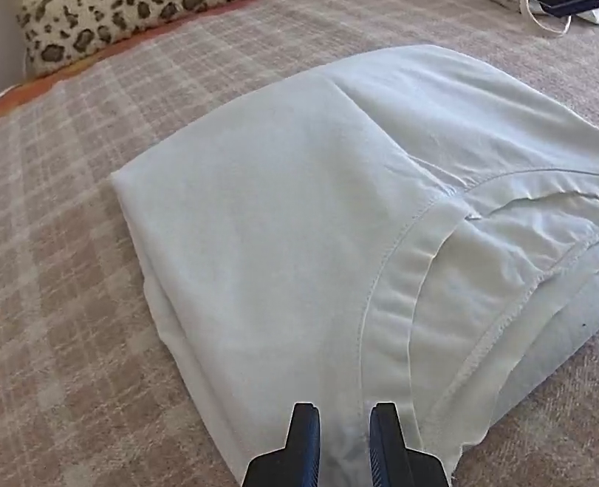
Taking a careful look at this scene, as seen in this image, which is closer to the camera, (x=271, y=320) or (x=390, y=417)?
(x=390, y=417)

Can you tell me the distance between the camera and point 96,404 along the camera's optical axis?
158 mm

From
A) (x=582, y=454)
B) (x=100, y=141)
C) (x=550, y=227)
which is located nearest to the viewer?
(x=582, y=454)

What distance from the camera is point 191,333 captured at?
14.9 centimetres

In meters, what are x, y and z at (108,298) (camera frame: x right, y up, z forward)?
(-0.087, -0.023, 0.192)

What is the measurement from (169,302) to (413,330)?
0.09 metres

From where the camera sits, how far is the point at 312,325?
0.14 metres

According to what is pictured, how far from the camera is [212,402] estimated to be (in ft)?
0.47

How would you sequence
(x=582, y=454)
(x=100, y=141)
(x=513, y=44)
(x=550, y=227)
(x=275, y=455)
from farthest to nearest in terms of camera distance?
1. (x=513, y=44)
2. (x=100, y=141)
3. (x=550, y=227)
4. (x=582, y=454)
5. (x=275, y=455)

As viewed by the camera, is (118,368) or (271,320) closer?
(271,320)

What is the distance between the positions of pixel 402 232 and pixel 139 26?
426mm

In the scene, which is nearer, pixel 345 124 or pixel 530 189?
pixel 530 189

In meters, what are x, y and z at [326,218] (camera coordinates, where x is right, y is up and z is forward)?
(0.010, 0.009, 0.168)

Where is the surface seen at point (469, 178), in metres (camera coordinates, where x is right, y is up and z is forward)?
(0.069, 0.028, 0.178)

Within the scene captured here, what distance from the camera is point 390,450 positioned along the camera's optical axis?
0.09m

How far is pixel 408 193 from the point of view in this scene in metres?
0.17

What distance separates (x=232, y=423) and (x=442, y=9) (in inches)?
16.54

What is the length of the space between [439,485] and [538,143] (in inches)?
6.84

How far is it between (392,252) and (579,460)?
9.8cm

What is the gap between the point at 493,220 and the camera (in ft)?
0.53

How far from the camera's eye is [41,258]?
21.8 centimetres

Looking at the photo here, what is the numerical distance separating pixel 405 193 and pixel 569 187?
76 millimetres

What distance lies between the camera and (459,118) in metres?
0.20
